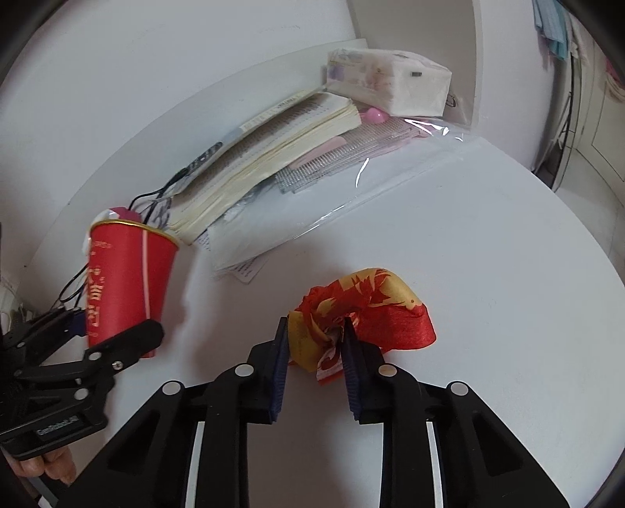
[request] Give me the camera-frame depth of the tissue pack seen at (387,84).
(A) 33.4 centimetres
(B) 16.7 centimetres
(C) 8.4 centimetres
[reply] B
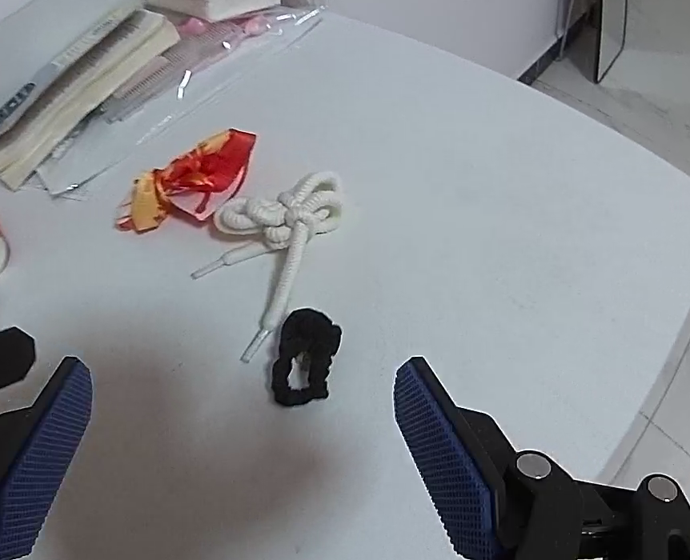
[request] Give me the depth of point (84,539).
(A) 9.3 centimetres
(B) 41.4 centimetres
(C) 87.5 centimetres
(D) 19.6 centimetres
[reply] D
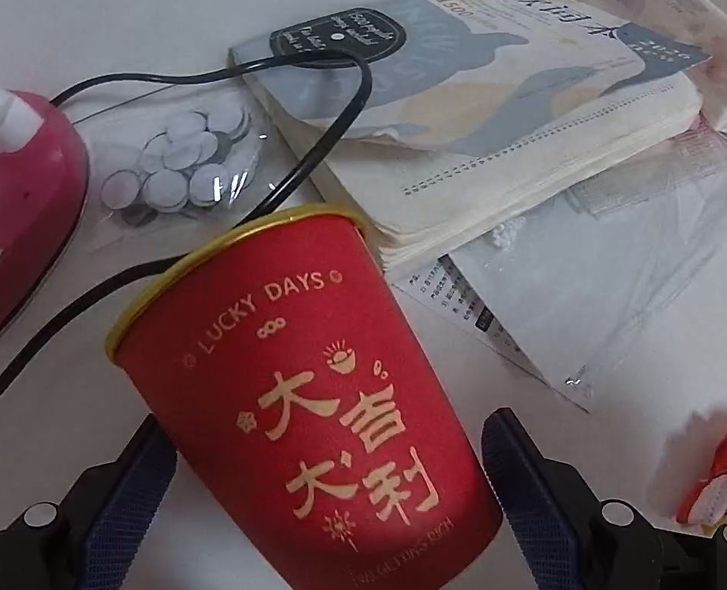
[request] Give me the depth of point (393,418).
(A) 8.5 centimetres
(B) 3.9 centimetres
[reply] A
